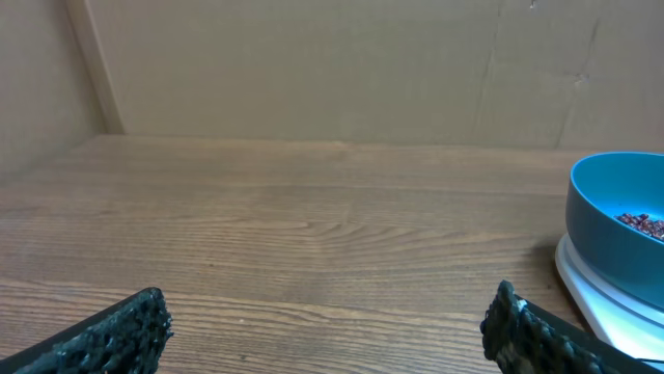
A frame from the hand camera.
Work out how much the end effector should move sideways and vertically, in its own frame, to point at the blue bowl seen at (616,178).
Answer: 282 mm to the right, 65 mm down
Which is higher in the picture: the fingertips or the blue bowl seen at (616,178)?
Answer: the blue bowl seen at (616,178)
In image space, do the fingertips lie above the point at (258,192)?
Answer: no
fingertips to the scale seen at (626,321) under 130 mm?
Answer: no
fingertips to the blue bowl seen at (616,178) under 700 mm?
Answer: yes
